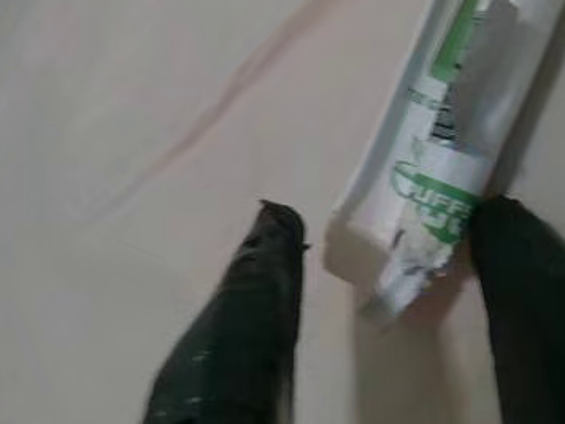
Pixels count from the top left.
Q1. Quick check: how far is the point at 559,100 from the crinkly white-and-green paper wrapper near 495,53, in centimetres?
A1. 1.4 centimetres

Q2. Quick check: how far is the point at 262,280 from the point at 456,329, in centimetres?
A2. 3.3 centimetres

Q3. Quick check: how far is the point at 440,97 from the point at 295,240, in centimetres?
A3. 3.2 centimetres

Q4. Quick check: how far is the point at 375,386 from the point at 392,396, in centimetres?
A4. 0.4 centimetres

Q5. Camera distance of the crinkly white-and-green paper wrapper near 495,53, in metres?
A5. 0.095 metres

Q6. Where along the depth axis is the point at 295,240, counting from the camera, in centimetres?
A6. 10.3 centimetres

